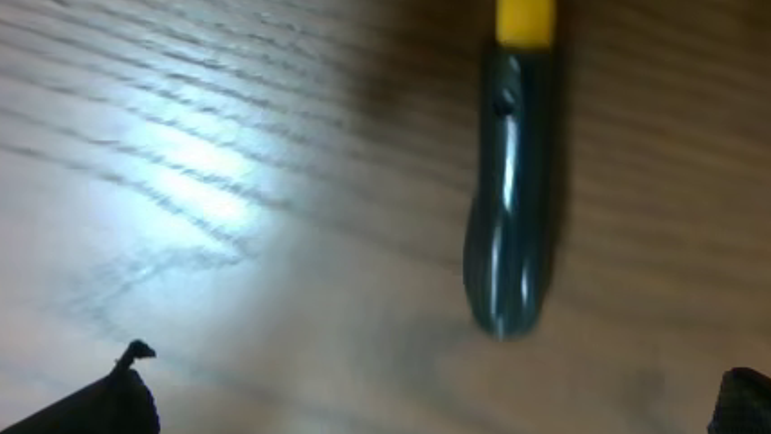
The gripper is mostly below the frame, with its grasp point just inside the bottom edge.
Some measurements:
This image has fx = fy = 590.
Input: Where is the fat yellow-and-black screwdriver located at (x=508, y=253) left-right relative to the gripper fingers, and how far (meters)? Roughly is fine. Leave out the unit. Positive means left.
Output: -0.02
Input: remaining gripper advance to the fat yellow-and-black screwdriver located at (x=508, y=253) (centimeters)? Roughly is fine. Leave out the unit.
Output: 5
